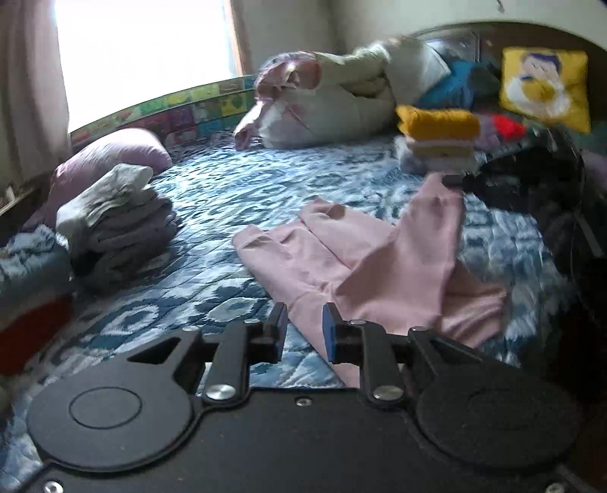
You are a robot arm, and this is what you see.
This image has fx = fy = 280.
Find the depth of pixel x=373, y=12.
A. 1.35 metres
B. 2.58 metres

A

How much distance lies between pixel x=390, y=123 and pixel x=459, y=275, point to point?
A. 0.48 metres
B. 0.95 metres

B

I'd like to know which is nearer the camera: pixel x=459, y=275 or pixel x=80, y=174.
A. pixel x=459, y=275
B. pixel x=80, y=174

A

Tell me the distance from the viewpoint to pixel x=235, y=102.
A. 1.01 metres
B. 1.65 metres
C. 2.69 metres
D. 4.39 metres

B

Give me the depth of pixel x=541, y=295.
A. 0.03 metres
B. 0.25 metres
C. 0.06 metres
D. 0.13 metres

B

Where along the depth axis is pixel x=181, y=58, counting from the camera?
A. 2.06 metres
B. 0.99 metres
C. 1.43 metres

C

